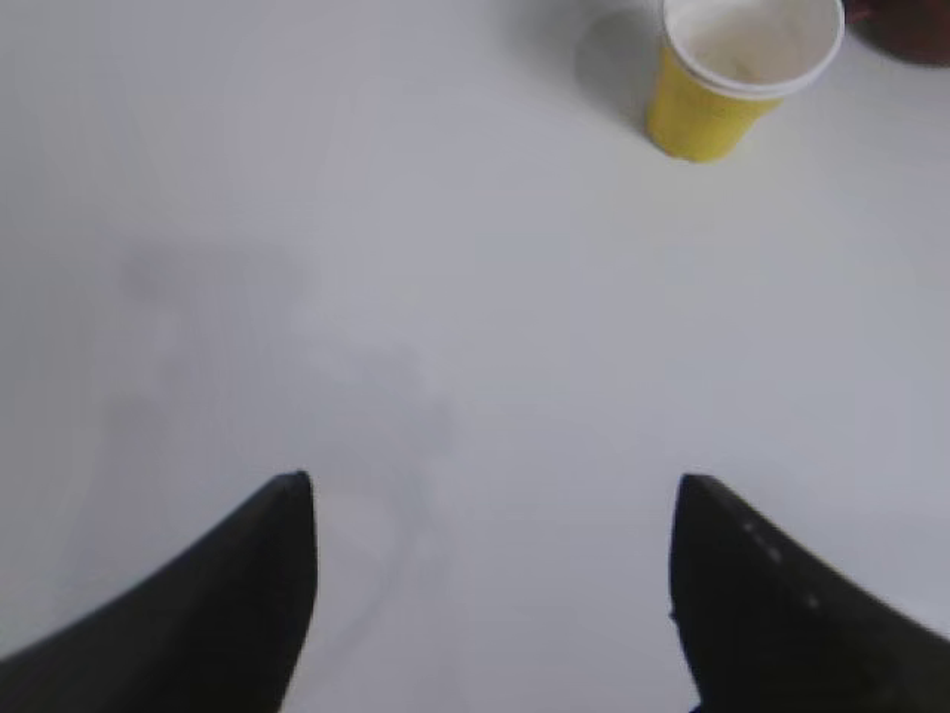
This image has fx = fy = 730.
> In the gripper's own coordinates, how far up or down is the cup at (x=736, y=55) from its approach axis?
The gripper should go 7.3cm up.
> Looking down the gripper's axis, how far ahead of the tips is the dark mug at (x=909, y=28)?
Approx. 29.2cm.
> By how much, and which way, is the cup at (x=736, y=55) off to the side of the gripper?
From here, 11.0cm right.
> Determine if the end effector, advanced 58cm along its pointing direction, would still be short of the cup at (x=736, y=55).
No.
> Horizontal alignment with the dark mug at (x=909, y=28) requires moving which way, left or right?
Hmm, right.
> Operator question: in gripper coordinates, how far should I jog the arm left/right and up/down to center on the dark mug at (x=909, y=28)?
The gripper should go 20.8cm right and 8.5cm up.
